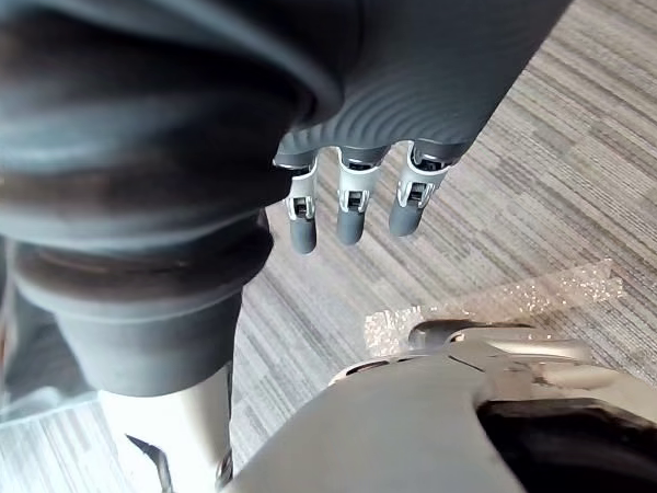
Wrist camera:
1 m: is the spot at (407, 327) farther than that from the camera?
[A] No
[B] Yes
[A] No
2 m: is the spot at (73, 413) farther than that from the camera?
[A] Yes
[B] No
[B] No
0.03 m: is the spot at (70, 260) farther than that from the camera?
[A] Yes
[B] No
[A] Yes
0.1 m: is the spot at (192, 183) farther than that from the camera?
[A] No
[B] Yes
[A] No
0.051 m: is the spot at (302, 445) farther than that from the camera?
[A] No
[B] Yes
[B] Yes
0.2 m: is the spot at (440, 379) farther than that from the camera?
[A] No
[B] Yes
[A] No
